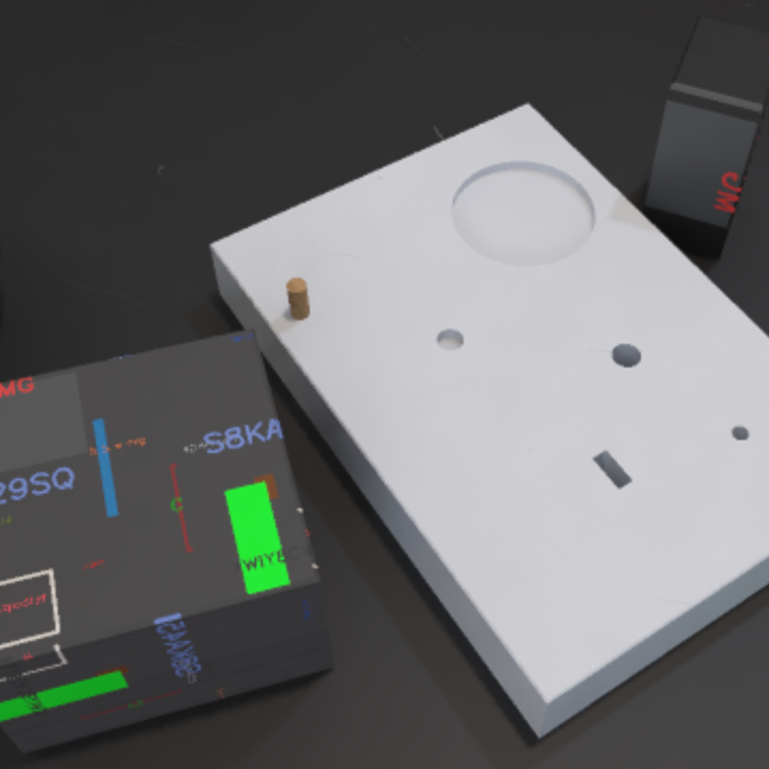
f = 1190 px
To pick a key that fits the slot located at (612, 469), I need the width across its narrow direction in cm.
0.4 centimeters.
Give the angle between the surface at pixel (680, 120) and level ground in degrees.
90 deg.
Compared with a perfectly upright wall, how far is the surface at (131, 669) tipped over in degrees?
0 deg.
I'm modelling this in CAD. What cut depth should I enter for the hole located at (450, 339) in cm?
0.3 centimeters.
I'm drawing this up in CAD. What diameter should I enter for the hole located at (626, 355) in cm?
0.7 centimeters.
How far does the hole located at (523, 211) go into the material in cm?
0.3 centimeters.
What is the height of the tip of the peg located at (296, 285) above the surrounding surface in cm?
1.0 centimeters.
